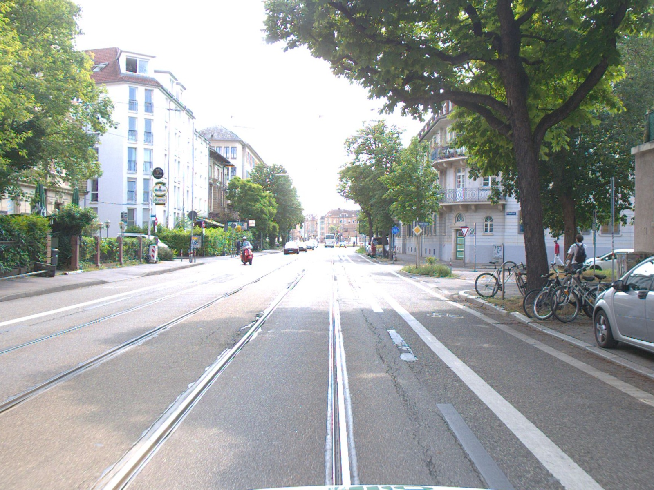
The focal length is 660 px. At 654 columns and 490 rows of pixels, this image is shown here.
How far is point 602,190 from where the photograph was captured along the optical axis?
29.5 metres

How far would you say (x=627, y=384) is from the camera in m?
7.52

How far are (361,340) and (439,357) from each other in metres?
1.80

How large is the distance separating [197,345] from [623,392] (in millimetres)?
5699

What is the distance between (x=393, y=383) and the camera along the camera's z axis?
7.15m

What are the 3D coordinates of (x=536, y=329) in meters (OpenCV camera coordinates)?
(3.96, 1.53, 12.40)

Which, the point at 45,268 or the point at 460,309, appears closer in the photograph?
the point at 460,309

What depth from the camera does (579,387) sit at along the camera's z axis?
7.23m

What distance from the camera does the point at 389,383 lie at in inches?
283

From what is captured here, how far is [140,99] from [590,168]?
144ft

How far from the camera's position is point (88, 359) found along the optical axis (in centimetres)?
857

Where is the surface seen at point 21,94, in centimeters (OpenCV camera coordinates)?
(-924, -435, 2024)

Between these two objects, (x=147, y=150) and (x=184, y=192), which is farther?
(x=184, y=192)

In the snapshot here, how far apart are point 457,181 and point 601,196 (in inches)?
904

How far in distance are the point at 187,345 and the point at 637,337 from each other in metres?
6.35

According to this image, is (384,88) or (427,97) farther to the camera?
(384,88)

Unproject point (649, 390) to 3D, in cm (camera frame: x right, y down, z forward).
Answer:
(351, 152, 710)

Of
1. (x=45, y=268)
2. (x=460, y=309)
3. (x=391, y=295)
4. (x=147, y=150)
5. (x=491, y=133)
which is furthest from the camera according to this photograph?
(x=147, y=150)

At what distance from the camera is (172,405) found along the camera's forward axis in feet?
19.9

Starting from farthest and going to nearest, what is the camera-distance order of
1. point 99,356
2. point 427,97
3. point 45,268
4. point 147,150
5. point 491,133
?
point 147,150 > point 45,268 > point 491,133 > point 427,97 > point 99,356

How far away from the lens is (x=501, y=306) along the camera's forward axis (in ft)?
51.9

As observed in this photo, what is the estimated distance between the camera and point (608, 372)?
820cm

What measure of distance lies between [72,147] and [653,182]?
18836mm
